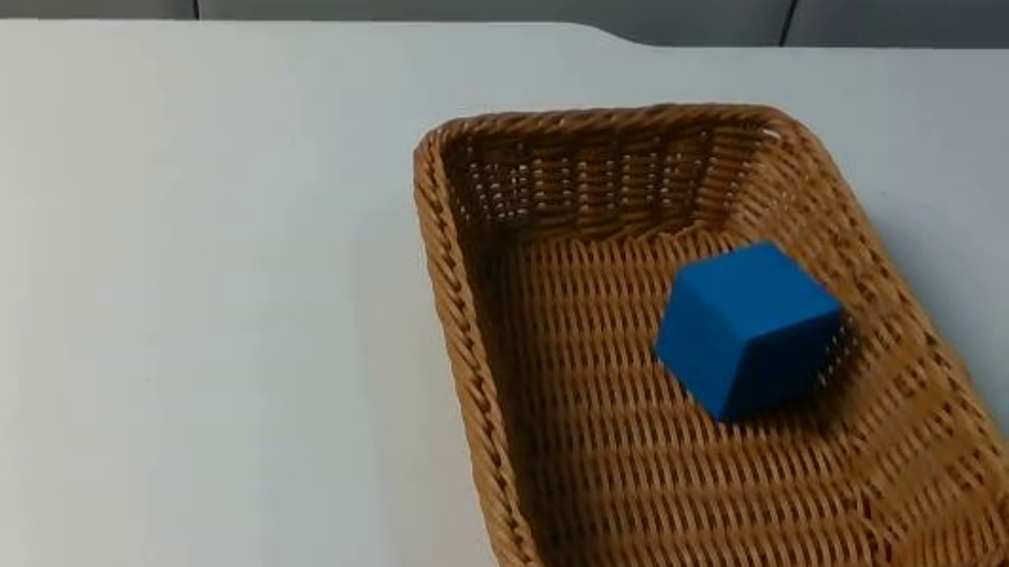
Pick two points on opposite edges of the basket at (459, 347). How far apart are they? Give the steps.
Real size ≈ 19.8 cm
Edge pixels: (464, 413), (927, 322)
Apparent size = sqrt((927 - 464)^2 + (413 - 322)^2) = 472 px
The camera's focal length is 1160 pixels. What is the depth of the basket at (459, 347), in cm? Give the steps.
Distance = focal length * real size / apparent size = 1160 * 19.8 / 472 = 48.7 cm
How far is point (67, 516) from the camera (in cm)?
48.9
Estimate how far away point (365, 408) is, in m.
0.535
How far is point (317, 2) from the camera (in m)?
0.803
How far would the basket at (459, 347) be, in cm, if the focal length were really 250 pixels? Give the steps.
Distance = focal length * real size / apparent size = 250 * 19.8 / 472 = 10.5 cm
